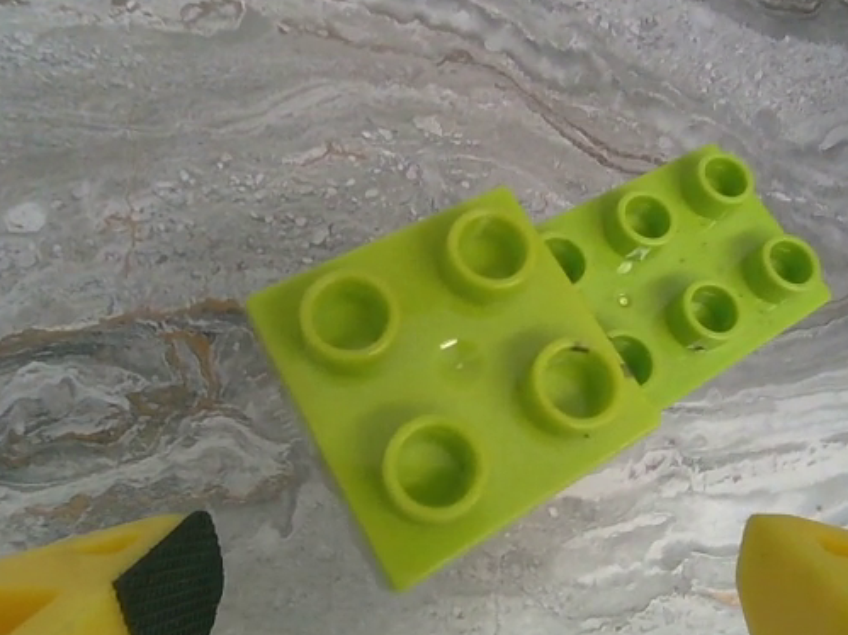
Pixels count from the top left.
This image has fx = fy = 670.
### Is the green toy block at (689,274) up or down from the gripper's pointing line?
up

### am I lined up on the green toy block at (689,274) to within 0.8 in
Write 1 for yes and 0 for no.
0

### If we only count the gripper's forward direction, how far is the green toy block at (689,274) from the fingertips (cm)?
~2.3 cm

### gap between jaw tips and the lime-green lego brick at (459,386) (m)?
~0.038 m

